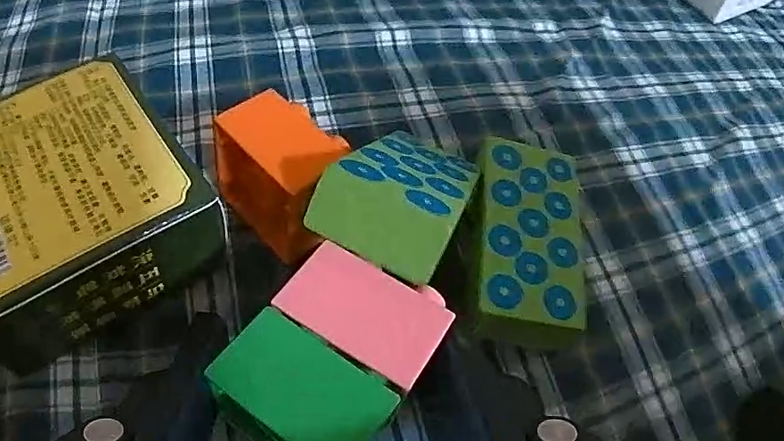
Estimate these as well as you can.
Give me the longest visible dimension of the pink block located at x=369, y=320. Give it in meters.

approx. 0.031 m

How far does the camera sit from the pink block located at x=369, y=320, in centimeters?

approx. 10.3 cm

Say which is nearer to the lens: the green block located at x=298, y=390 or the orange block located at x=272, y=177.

the green block

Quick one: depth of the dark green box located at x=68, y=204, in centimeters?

approx. 11.5 cm

